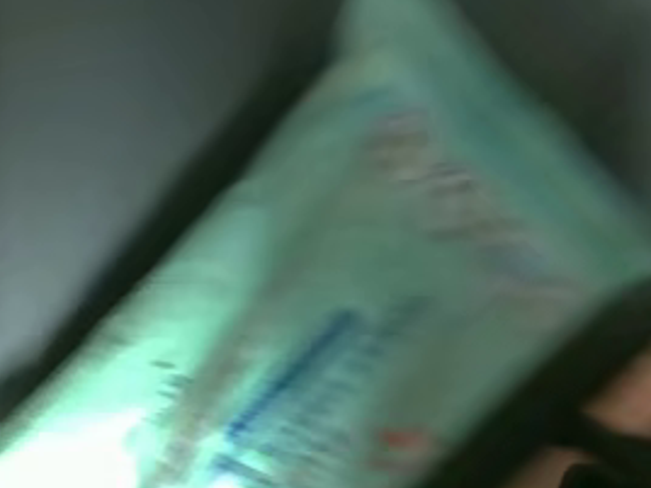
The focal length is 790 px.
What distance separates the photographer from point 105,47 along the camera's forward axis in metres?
0.148

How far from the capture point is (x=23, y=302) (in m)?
0.152

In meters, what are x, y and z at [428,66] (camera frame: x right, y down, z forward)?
(0.018, -0.033, 0.151)

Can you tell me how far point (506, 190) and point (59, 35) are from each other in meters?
0.090

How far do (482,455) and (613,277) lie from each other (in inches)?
1.91

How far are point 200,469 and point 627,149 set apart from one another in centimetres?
11.9

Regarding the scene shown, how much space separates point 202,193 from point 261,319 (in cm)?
3.4

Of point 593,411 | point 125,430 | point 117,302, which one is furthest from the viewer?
point 593,411

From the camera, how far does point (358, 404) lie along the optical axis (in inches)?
5.80

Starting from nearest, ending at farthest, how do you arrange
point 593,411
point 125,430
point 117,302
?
point 125,430
point 117,302
point 593,411

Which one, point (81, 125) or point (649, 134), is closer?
point (81, 125)

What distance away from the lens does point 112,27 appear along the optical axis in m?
0.148

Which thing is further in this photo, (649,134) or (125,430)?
(649,134)

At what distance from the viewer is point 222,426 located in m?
0.141

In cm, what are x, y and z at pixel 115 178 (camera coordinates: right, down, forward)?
(-4.2, -1.3, 15.4)

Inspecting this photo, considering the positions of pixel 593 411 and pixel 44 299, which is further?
pixel 593 411

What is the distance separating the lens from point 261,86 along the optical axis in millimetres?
161

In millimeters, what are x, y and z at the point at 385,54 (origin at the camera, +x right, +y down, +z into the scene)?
(10, -34, 148)

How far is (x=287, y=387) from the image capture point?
0.143m

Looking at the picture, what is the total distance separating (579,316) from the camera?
167 mm

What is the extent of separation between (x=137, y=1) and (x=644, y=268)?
11.6 cm

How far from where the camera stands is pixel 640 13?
0.613ft

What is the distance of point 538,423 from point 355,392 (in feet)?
0.194
